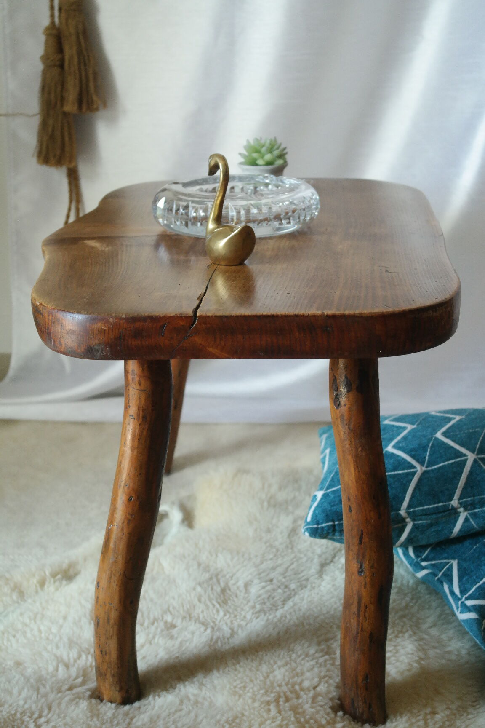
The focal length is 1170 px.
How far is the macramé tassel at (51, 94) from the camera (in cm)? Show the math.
Endpoints: (54, 22), (53, 166)
Physical span ≈ 21.6 cm
Span in the image = √((54 - 53)² + (166 - 22)²) = 144 px
Depth = focal length × physical span / span in the image = 1170 × 21.6 / 144 = 175.5 cm
